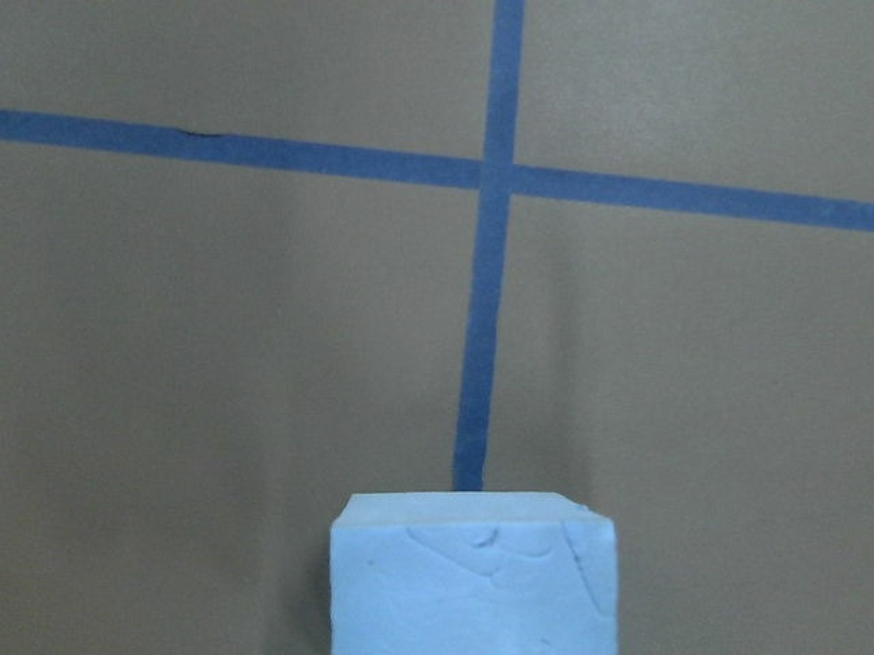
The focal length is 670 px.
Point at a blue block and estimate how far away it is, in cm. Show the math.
Position in the image: (462, 572)
Edges: (331, 573), (616, 573)
Span in pixels = 616 - 331 = 285 px
Actual span: about 5.8 cm
Depth = focal length * actual span / span in pixels = 670 * 5.8 / 285 = 13.6 cm
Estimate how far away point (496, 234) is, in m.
0.209
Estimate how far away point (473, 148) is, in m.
0.211
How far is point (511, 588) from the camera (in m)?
0.136
